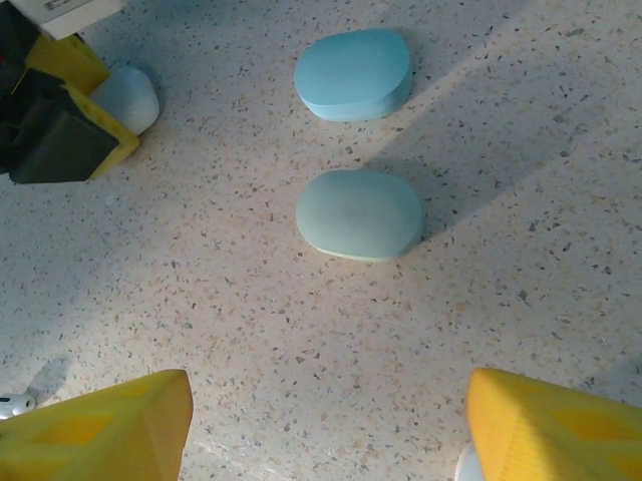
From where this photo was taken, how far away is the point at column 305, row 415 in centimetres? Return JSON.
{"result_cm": 20}
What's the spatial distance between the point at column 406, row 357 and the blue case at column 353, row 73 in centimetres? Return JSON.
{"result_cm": 14}
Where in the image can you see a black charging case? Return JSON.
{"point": null}
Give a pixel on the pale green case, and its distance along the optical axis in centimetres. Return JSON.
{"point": [360, 212], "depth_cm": 18}
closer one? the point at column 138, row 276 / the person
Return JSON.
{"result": null}
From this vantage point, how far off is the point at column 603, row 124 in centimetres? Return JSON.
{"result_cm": 17}
